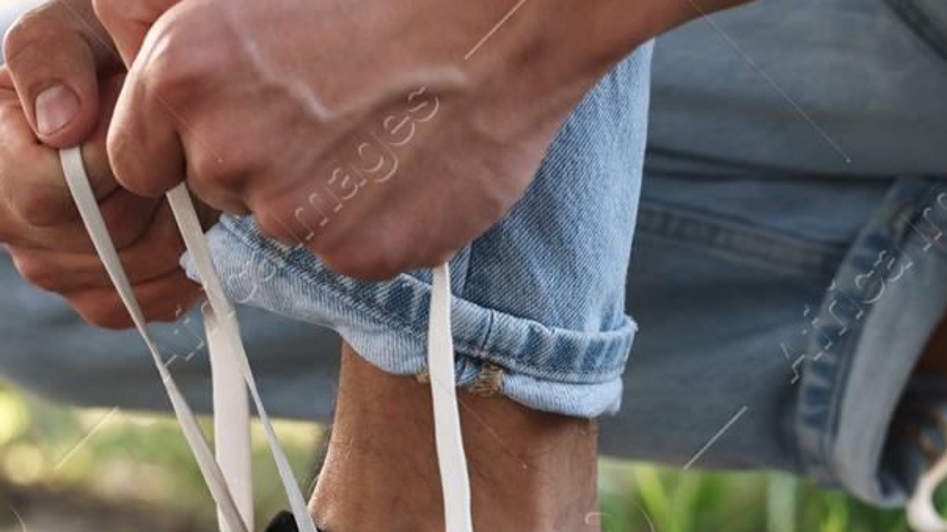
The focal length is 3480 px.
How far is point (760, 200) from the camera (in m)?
1.36
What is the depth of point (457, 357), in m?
1.07
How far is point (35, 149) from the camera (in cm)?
107.9
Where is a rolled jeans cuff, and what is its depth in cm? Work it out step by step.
Location: (409, 319)
Endpoints: (212, 259), (619, 389)
Size in pixels = sqrt((619 - 212)**2 + (389 - 259)**2) = 427 px
Actual size ~ 13.2 cm
Depth = focal length * actual size / size in pixels = 3480 * 13.2 / 427 = 107.6 cm
